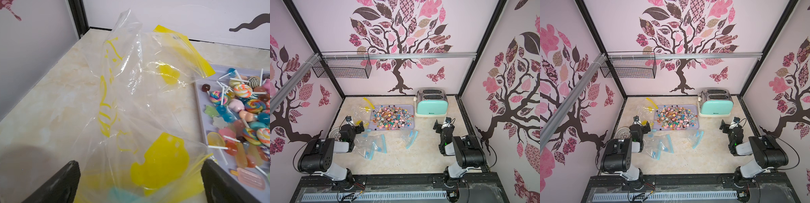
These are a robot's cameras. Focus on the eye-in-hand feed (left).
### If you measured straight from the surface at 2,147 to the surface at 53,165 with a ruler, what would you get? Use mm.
77 millimeters.

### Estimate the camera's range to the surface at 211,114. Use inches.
8.0 inches.

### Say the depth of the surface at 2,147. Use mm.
173 millimeters.

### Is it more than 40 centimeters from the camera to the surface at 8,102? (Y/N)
N.

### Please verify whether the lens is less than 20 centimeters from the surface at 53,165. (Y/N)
Y.

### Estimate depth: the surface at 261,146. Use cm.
16.2 centimeters.

